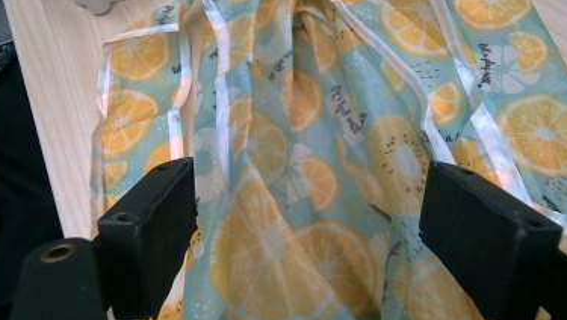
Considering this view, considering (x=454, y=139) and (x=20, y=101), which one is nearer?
(x=454, y=139)

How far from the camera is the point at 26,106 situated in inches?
10.75

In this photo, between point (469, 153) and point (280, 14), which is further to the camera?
point (280, 14)

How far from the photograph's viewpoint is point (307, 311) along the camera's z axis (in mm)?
105

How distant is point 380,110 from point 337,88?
5.1 cm

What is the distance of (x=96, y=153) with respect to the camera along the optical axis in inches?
7.76

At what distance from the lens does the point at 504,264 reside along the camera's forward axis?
0.227 ft

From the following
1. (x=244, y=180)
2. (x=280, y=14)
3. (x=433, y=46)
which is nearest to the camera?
(x=244, y=180)

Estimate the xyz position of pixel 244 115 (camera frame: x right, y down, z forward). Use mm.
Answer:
(-19, -21, 157)

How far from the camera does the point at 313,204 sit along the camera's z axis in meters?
0.186

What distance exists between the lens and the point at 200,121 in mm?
196

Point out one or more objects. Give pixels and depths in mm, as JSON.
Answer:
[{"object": "orange-print fabric bag", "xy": [334, 124], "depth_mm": 199}]

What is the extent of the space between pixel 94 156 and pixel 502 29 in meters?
0.283

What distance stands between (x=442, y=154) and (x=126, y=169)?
6.60 inches

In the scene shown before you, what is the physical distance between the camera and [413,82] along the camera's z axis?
6.10 inches

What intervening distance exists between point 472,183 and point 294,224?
0.367 ft

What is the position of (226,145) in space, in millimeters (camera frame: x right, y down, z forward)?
(-28, -7, 157)

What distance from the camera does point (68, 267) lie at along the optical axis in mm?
57
